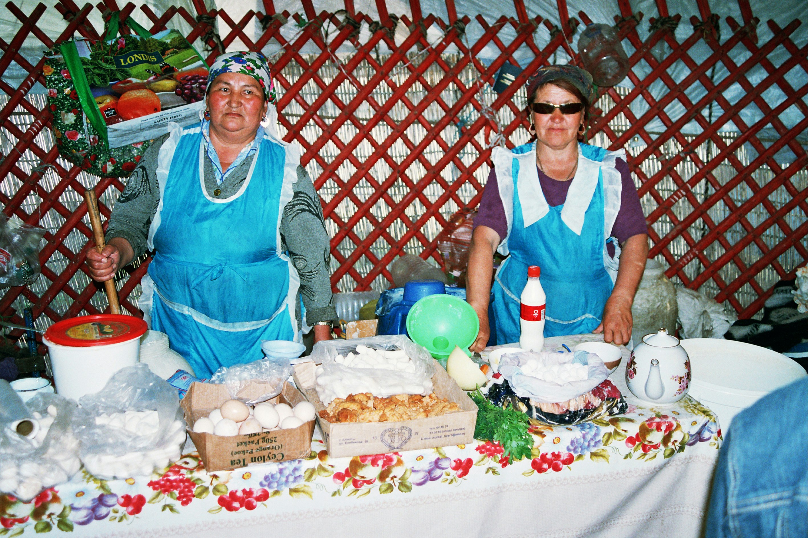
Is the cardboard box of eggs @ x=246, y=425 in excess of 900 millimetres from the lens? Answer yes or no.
Yes
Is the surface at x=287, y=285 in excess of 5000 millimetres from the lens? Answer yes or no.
No
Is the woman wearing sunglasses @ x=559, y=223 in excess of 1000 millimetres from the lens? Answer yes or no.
Yes
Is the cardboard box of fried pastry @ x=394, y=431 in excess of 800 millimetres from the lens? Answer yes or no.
Yes
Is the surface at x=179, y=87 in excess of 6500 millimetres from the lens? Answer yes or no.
No
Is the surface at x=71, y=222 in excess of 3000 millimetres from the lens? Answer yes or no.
Yes
